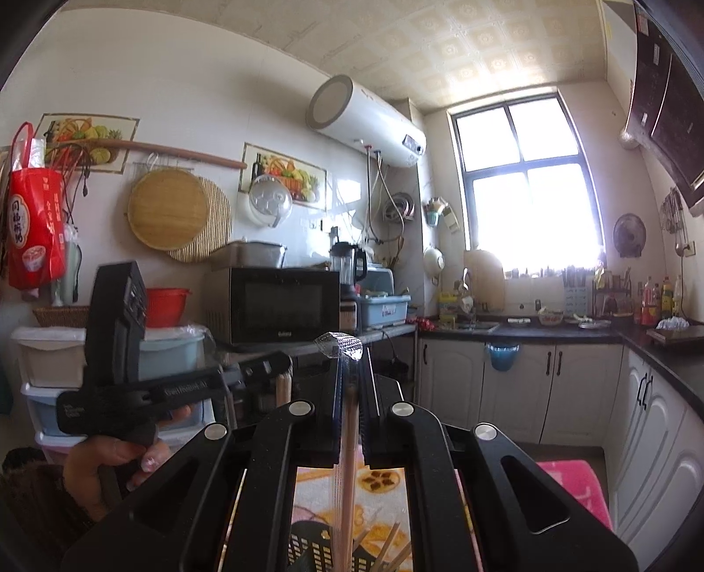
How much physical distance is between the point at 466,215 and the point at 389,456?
2.209 meters

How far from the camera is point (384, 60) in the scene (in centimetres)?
144.9

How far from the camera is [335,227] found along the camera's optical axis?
5.340 feet

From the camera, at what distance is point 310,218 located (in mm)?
1506

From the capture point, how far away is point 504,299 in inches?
68.23

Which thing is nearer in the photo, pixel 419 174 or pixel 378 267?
pixel 378 267

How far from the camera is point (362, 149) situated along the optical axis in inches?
64.50

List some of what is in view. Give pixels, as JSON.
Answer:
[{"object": "black slotted basket", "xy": [307, 545]}]

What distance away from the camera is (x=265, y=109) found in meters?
1.256

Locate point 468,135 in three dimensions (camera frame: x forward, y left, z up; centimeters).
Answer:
(201.0, -108.7, 140.7)

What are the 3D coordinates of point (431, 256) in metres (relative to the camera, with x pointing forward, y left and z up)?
(1.881, -0.590, 0.240)

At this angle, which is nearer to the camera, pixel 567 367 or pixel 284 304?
pixel 284 304

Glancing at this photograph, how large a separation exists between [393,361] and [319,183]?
1205 millimetres

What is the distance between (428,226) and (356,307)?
41.50 inches

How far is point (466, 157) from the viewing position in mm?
2033

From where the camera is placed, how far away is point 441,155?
2.045 m

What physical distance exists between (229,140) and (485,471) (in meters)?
1.475

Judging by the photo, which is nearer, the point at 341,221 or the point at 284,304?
the point at 284,304
